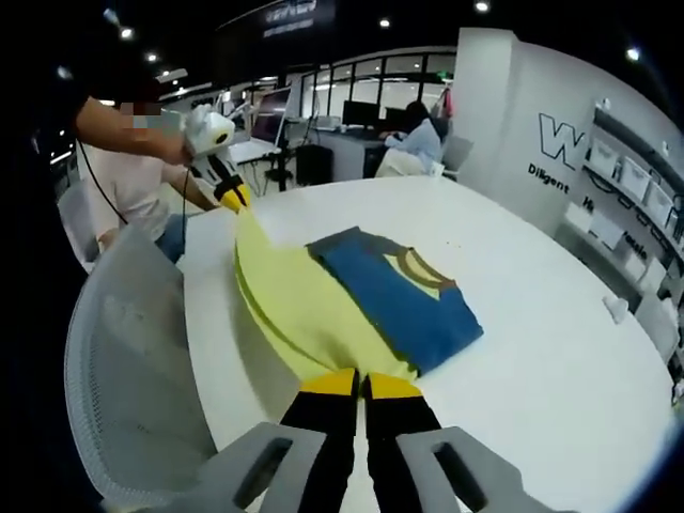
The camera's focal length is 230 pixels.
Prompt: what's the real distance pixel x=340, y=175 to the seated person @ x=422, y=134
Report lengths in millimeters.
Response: A straight line from pixel x=340, y=175 to the seated person @ x=422, y=134 would be 1098 millimeters long.

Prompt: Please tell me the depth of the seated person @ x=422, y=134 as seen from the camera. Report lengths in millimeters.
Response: Measured from the camera, the seated person @ x=422, y=134 is 1766 millimeters away.

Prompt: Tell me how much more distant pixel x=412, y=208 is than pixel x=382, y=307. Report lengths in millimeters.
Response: The difference in camera distance, pixel x=412, y=208 minus pixel x=382, y=307, is 328 millimeters.

